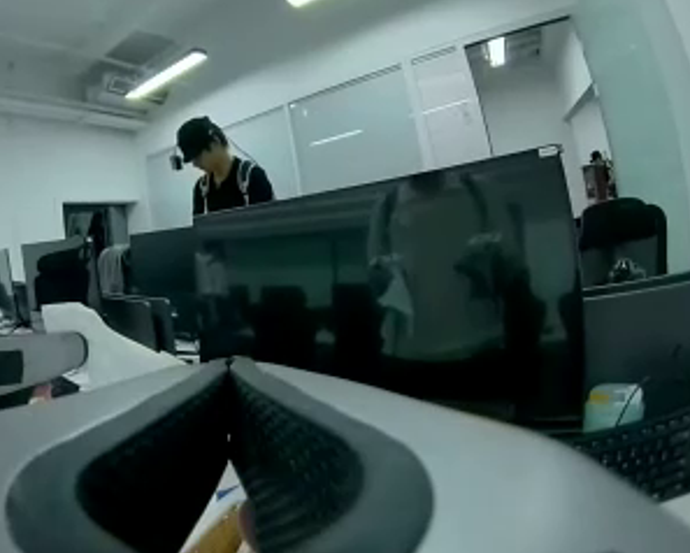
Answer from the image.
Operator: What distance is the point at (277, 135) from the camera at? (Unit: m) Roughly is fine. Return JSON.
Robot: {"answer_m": 3.1}
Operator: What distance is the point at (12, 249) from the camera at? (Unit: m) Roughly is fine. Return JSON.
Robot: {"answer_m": 2.6}
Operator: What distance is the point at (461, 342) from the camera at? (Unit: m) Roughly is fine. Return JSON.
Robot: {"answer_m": 0.5}
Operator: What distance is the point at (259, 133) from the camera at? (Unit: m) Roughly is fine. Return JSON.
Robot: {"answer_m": 3.2}
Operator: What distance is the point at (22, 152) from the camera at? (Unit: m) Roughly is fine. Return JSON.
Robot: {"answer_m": 2.6}
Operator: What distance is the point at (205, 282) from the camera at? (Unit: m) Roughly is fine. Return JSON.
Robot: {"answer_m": 0.6}
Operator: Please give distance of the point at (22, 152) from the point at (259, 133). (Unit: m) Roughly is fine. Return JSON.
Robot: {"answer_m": 2.7}
